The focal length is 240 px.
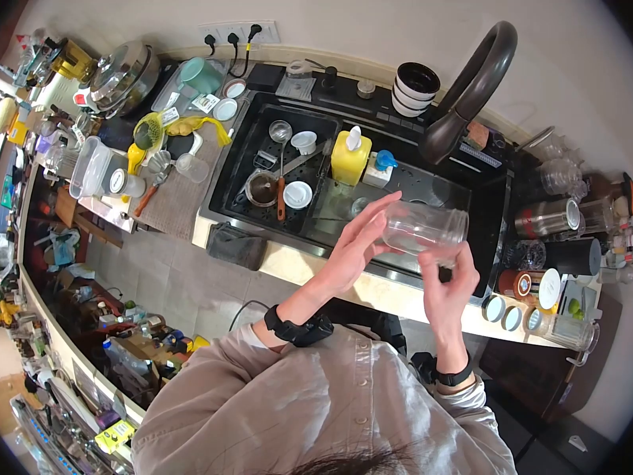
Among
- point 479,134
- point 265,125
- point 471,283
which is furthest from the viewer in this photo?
point 265,125

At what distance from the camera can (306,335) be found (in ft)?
1.14

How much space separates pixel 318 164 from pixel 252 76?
0.993 ft

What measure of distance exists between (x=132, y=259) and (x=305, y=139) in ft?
5.03

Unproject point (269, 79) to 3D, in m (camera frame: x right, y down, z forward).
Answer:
(-0.116, -0.395, 0.508)

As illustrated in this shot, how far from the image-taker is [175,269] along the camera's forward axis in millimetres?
1329

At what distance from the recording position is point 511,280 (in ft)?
1.56

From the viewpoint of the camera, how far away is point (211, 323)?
1286mm

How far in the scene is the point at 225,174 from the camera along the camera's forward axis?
568 millimetres

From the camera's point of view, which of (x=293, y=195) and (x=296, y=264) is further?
(x=293, y=195)

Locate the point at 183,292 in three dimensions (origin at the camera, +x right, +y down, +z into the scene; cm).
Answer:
(-78.8, 33.5, 126.6)

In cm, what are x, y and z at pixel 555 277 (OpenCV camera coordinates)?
(61.0, 10.8, 38.4)

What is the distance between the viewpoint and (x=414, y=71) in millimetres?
398

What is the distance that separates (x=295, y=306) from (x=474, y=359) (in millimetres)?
1277

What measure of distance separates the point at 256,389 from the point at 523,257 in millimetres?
624

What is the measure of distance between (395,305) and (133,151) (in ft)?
2.53

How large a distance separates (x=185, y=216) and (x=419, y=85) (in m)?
0.62

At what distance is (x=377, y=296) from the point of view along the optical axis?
51.9 centimetres

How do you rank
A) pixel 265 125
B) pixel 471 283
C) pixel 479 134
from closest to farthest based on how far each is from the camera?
1. pixel 471 283
2. pixel 479 134
3. pixel 265 125

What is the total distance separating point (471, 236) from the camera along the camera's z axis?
0.62 m

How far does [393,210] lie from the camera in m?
0.32

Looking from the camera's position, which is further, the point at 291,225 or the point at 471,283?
the point at 291,225

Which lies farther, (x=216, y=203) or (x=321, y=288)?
(x=216, y=203)
